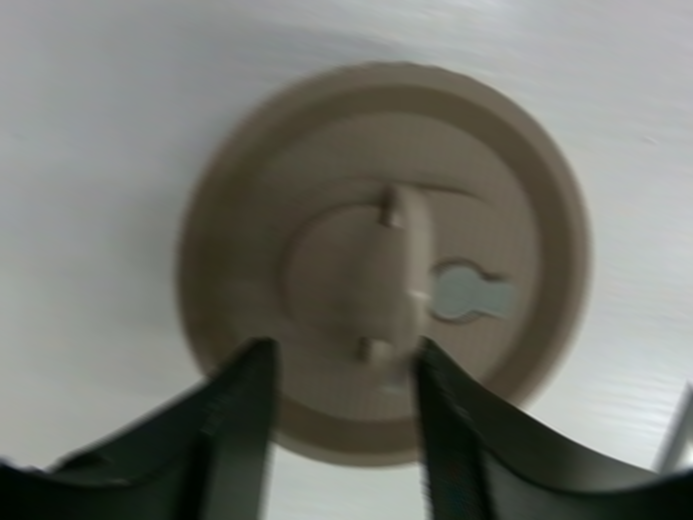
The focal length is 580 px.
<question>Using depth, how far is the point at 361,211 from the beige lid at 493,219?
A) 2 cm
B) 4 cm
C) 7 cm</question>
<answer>B</answer>
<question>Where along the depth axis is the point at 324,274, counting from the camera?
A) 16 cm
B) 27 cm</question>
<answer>A</answer>
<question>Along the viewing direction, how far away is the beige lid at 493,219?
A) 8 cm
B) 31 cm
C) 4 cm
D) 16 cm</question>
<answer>D</answer>
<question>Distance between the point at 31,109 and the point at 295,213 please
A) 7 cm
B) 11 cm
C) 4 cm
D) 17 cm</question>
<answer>B</answer>
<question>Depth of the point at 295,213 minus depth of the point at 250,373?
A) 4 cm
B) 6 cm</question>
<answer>A</answer>
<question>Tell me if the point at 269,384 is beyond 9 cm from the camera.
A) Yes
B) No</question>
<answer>A</answer>
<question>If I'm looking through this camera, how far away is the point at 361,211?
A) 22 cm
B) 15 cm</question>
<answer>B</answer>
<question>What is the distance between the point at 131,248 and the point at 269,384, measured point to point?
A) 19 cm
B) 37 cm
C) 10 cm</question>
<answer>C</answer>
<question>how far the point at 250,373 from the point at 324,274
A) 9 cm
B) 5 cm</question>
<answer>B</answer>
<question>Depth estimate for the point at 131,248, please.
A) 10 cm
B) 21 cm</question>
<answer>B</answer>
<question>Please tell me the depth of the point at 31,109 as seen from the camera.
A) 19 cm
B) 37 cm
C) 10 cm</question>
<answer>A</answer>
